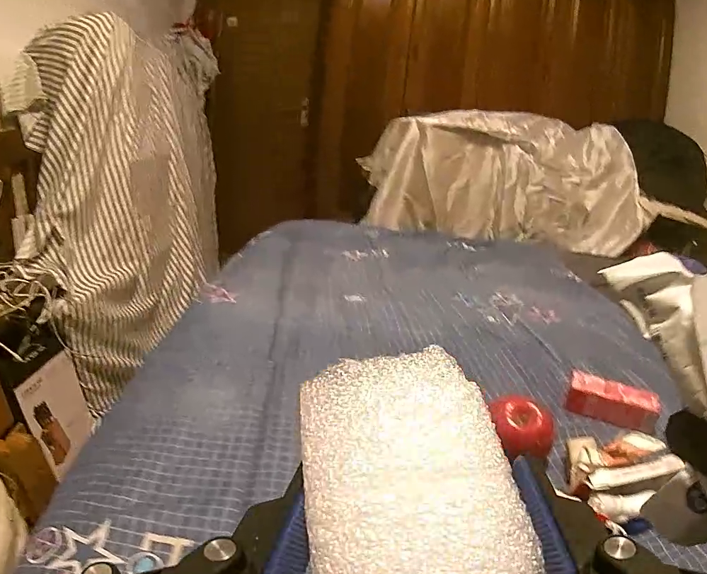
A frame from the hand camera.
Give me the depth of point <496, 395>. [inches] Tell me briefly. Along the camera's viewing axis, point <496, 395> is 20.0 in out.
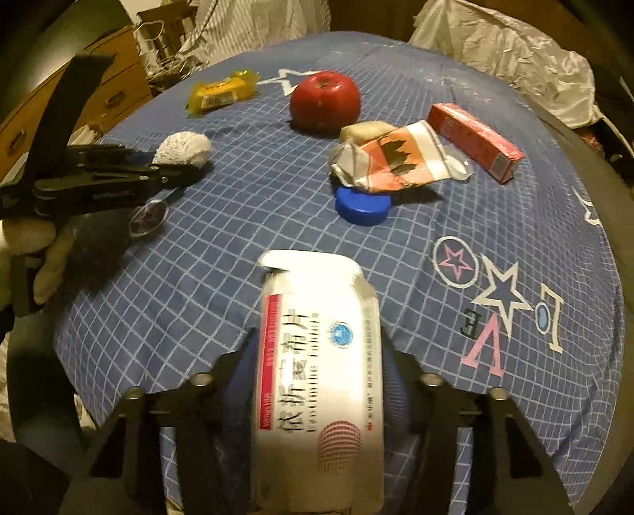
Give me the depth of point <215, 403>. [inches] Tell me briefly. Along the camera's viewing axis, point <215, 403> is 2.7 in out.
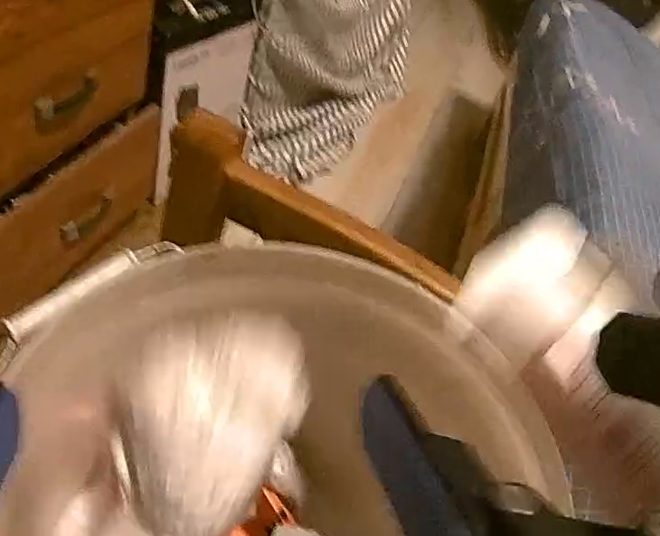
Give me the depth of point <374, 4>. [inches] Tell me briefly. Along the camera's viewing axis, point <374, 4> is 48.5 in out.
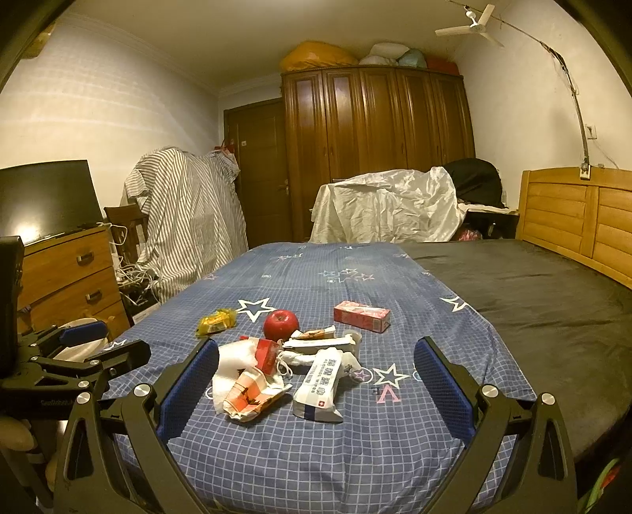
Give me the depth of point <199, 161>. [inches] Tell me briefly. Along the camera's viewing axis, point <199, 161> is 71.0 in out.
